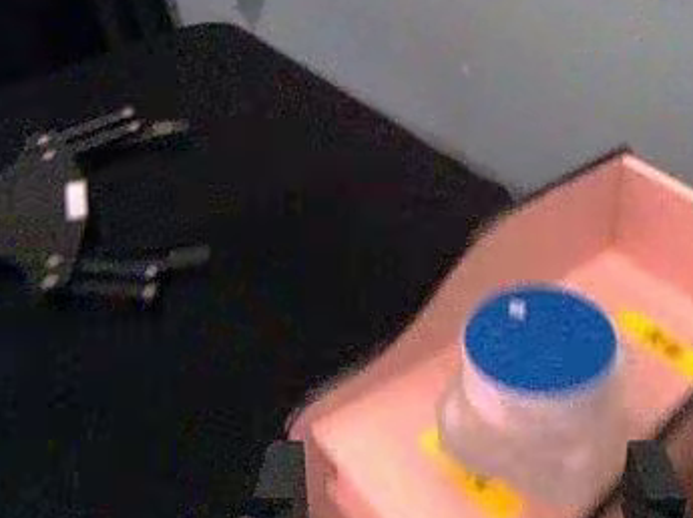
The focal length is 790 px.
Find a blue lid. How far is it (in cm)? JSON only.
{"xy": [539, 336], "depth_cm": 26.8}
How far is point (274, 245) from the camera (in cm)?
54.6
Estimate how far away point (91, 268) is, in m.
0.35
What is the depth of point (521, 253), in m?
0.35
